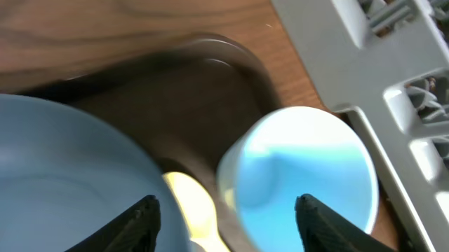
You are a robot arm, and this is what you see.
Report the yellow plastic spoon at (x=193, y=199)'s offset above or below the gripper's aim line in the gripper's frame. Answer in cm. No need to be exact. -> 6 cm down
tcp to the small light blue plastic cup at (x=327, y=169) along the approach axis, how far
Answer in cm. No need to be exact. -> 3 cm
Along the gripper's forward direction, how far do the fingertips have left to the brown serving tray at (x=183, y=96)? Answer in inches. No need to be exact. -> 4 in
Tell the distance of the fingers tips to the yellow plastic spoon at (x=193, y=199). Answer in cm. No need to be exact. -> 9 cm
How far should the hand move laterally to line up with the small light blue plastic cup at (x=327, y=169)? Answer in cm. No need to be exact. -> 6 cm to the right
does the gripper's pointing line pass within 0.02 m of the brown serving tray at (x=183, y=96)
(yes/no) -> no
